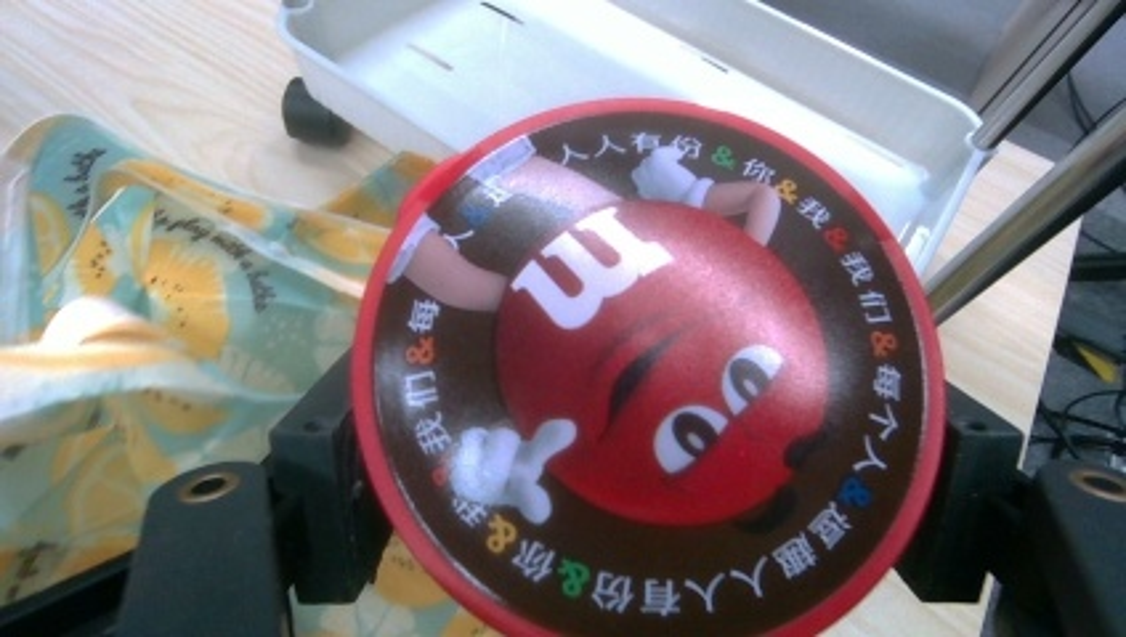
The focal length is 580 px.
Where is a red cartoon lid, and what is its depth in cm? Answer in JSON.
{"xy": [646, 367], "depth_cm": 6.9}
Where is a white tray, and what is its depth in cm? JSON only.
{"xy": [431, 70], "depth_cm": 32.9}
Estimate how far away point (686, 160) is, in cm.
7.7
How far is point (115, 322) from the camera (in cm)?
13.9
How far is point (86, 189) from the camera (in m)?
0.157
